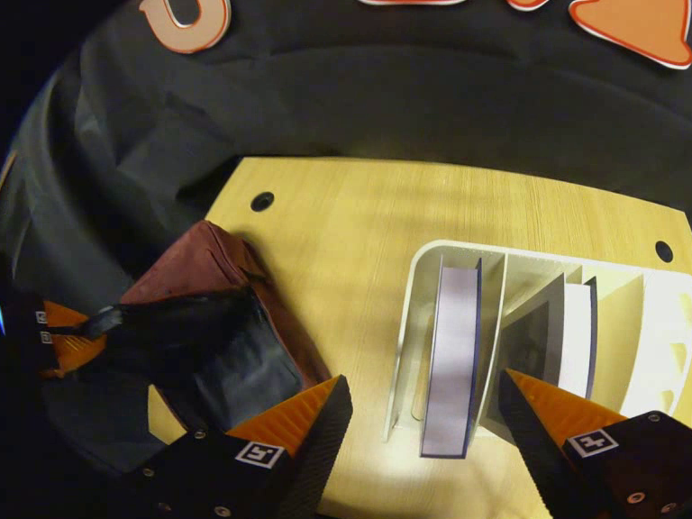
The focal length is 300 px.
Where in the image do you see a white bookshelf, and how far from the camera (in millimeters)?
[635,341], 180 millimeters

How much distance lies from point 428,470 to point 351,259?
1.255ft

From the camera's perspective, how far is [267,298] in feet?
1.312

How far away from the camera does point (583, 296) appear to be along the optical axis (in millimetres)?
155

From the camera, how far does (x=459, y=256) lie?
10.36 inches

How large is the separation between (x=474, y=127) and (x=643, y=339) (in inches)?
16.04

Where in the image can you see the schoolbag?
(212, 286)

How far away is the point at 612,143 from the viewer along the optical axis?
0.876 ft

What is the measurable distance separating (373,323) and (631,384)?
350 millimetres

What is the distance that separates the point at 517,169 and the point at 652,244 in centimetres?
35.9

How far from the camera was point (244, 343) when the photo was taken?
393 millimetres

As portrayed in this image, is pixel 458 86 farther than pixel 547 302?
Yes

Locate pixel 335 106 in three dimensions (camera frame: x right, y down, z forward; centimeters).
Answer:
(-3.0, -27.5, 40.9)

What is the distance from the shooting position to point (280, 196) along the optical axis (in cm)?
55.5

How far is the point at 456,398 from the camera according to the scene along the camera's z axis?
0.154m

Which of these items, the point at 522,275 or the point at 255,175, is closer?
the point at 522,275

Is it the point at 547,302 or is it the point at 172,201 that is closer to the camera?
the point at 547,302

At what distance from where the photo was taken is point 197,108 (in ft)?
1.398

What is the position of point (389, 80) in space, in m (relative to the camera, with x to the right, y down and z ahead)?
(0.045, -0.280, 0.328)
